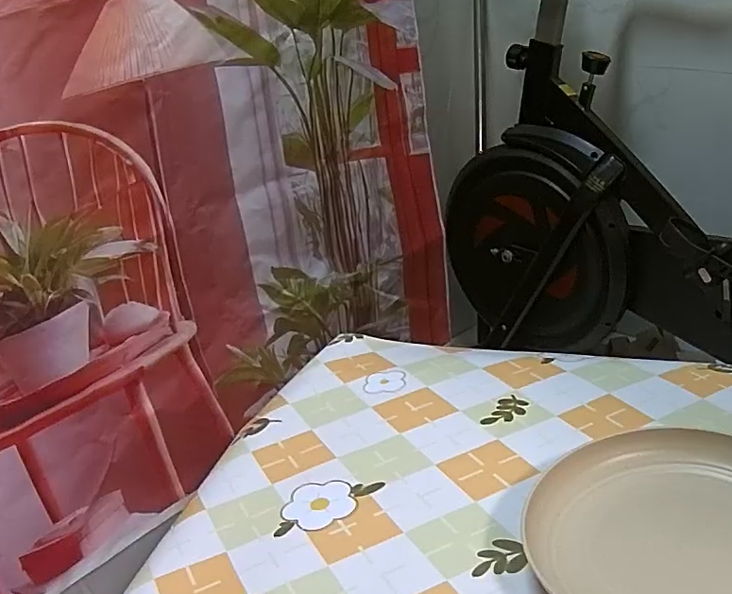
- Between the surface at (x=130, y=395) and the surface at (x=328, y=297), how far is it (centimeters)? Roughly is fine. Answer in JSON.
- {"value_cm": 36}
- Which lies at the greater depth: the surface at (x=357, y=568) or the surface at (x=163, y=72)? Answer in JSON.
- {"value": "surface at (x=163, y=72)"}
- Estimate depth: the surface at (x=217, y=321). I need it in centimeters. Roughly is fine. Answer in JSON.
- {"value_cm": 104}
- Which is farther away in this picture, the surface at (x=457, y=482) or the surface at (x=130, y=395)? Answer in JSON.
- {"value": "surface at (x=130, y=395)"}
